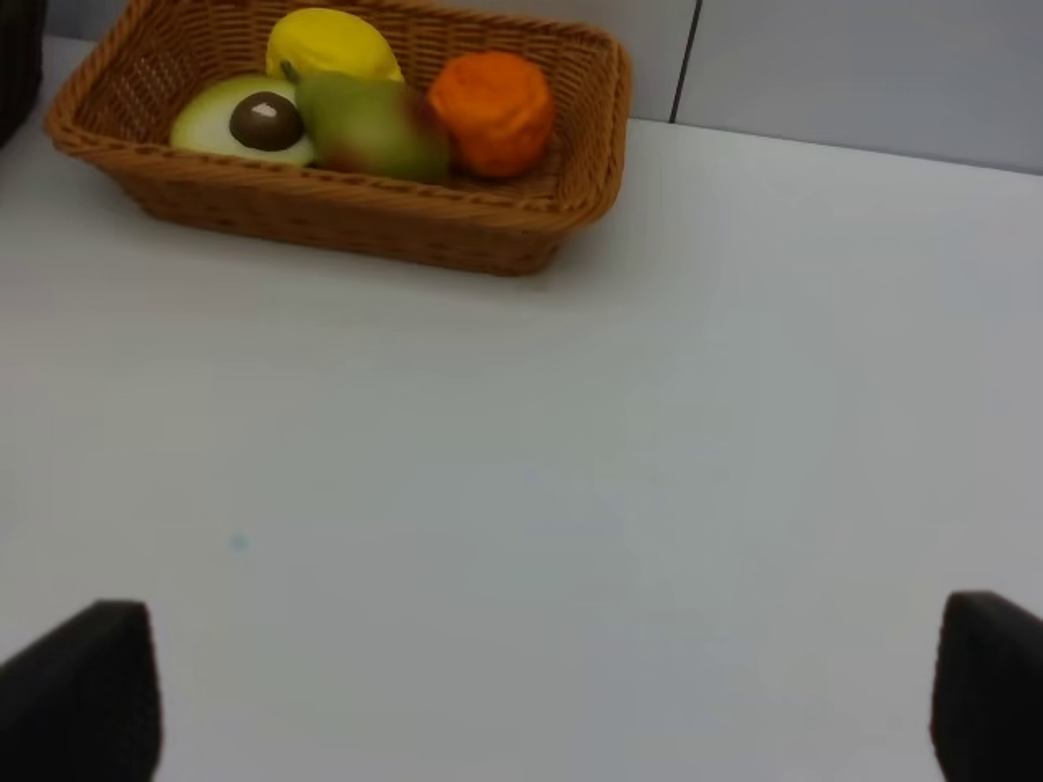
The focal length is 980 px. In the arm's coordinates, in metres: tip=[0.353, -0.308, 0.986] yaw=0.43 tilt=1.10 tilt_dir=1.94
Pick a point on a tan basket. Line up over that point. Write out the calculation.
Tan basket: pixel (343, 224)
Going straight down, the gripper lands: below the picture
Offset right in the picture ~ -0.071 m
Offset up in the picture ~ 0.354 m
Picture right, in the arm's axes = (cos(yaw), sin(yaw)) = (cos(0.43), sin(0.43)) = (0.909, 0.417)
Picture up, in the arm's axes = (-sin(yaw), cos(yaw)) = (-0.417, 0.909)
Move = offset right * picture right + offset up * picture up = -0.071 * (0.909, 0.417) + 0.354 * (-0.417, 0.909) = (-0.212, 0.292) m
Goal = tip + move = (0.353, -0.308) + (-0.212, 0.292) = (0.141, -0.016) m
Distance to move = sqrt((-0.212)**2 + 0.292**2) = 0.361 m
Lined up before moving (within 0.02 m)? 0.361 >= 0.02, so no
